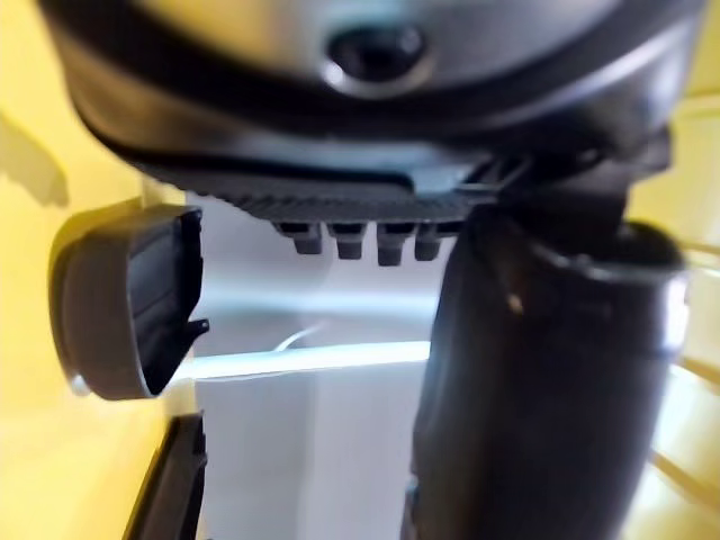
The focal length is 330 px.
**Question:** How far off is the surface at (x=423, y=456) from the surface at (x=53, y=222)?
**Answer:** ~27.0 centimetres

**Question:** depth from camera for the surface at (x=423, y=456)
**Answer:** ~6.4 centimetres

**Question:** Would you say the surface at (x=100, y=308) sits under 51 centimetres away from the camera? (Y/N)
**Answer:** Y

